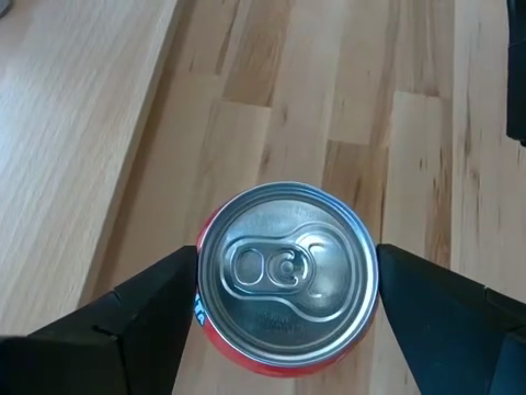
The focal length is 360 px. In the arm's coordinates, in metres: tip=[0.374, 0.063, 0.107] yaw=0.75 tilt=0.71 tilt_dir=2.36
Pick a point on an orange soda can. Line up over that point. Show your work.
Orange soda can: at (287, 275)
Spot straight below the gripper: (290, 263)
Gap right in the picture ≈ -0.001 m
Gap up in the picture ≈ -0.004 m
Picture right, in the arm's axes = (cos(yaw), sin(yaw)) = (cos(0.75), sin(0.75)) = (0.732, 0.682)
Picture up, in the arm's axes = (-sin(yaw), cos(yaw)) = (-0.682, 0.732)
Move = gap right × picture right + gap up × picture up = -0.001 × (0.732, 0.682) + (-0.004) × (-0.682, 0.732) = (0.002, -0.004) m
Target = tip + move = (0.374, 0.063) + (0.002, -0.004) = (0.376, 0.059) m
Length of the move = √(0.002² + (-0.004)²) = 0.004 m
Lined up already (within 0.02 m)? 0.004 < 0.02, so yes
